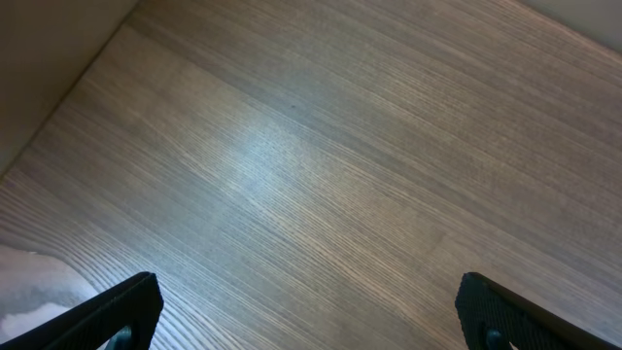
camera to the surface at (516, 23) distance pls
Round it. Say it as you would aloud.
Thirty-seven centimetres.
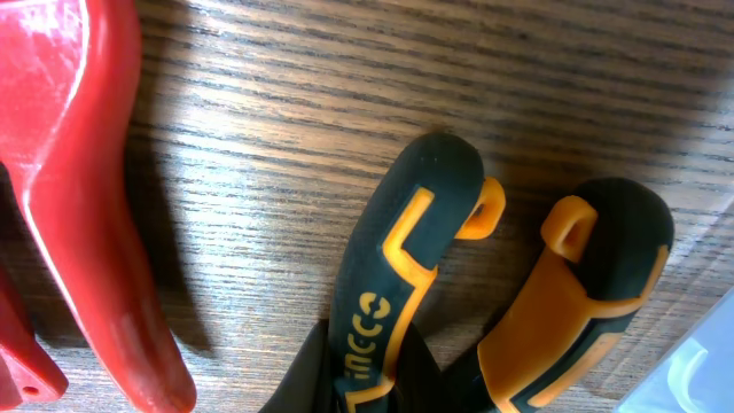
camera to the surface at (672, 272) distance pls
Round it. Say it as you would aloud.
Nine centimetres.
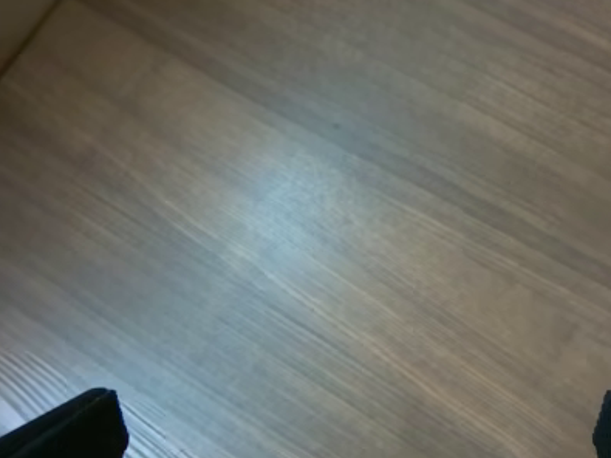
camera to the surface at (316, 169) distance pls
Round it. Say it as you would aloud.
Thirty-seven centimetres.
